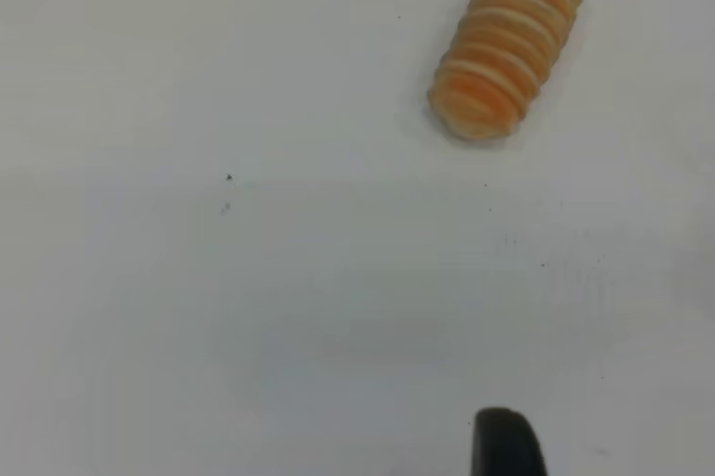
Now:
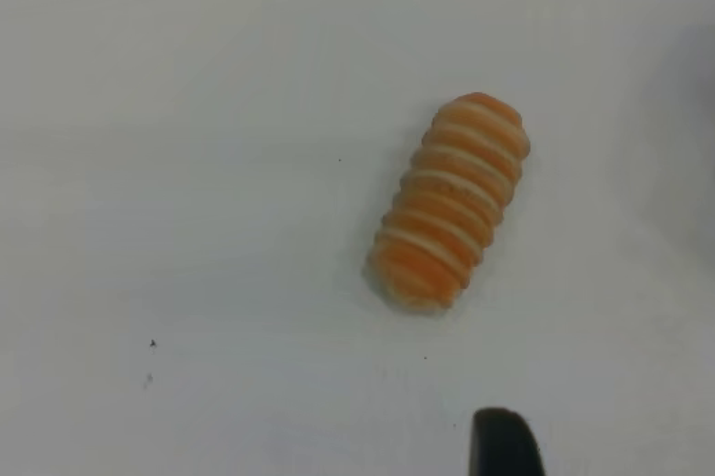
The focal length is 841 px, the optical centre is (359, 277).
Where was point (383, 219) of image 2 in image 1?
[442, 58]
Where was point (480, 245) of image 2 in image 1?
[537, 77]
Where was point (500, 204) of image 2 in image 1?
[557, 40]
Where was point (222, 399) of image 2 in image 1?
[294, 222]
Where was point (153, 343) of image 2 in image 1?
[229, 177]
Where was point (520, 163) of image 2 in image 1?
[574, 6]
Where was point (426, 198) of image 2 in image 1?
[484, 32]
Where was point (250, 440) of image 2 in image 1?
[321, 257]
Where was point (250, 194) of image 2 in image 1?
[315, 47]
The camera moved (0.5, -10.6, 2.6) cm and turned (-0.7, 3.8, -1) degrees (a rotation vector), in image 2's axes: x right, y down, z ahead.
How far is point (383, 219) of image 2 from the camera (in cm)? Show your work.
Same point in image 1: (442, 58)
Lens distortion: small
Without the rotation = (442, 58) rotated by (0.7, -3.8, 1) degrees = (390, 49)
Parallax in y = 49 - 219 = -170 px
Pixels from centre = 49 - 277 = -228 px
Depth = (focal length * move down - pixels from centre * move ahead) / parallax = (841 * (-10.6) - (-228) * 2.6) / (-170) = (-8914.6 - (-592.8)) / (-170) = -8321.8 / (-170) = 49.0 cm
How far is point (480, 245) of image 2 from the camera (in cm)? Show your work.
Same point in image 1: (537, 77)
Lens distortion: small
Without the rotation = (537, 77) rotated by (0.7, -3.8, 1) degrees = (483, 71)
Parallax in y = 71 - 245 = -174 px
Pixels from centre = 71 - 277 = -206 px
Depth = (focal length * move down - pixels from centre * move ahead) / parallax = (841 * (-10.6) - (-206) * 2.6) / (-174) = (-8914.6 - (-535.6)) / (-174) = -8379 / (-174) = 48.2 cm
